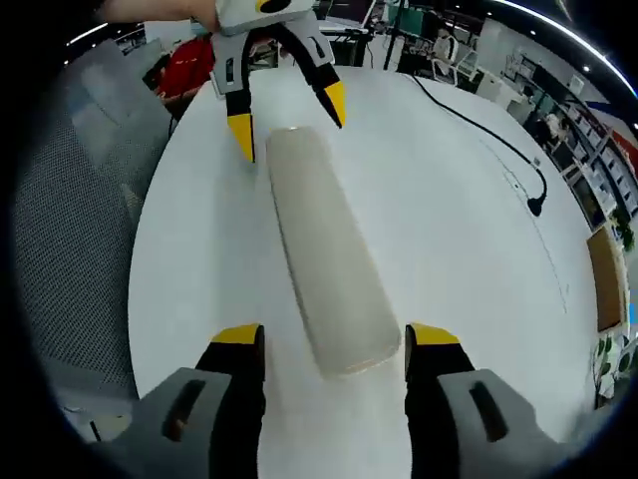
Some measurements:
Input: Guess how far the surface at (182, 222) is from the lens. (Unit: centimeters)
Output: 17.8
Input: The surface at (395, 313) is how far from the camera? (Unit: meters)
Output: 0.156
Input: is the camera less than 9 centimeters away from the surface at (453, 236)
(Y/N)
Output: N
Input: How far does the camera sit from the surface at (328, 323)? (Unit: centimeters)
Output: 14.8
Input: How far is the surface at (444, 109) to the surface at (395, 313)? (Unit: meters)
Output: 0.475
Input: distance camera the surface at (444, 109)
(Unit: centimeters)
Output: 38.1
